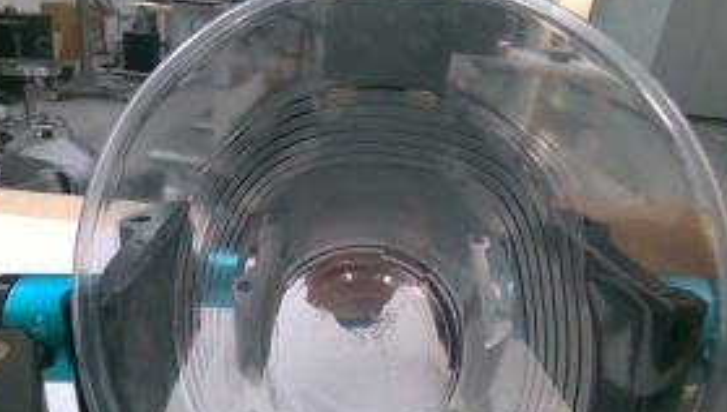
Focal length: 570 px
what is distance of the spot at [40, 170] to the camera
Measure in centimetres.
Close to 177.6cm.
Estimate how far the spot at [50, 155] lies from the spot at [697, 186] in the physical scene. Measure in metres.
I'd say 2.089m.
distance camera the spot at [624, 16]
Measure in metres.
Roughly 4.821m.
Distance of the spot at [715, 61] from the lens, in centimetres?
Roughly 475.8cm.
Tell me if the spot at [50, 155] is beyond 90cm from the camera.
Yes
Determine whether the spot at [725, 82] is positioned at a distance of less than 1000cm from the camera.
Yes
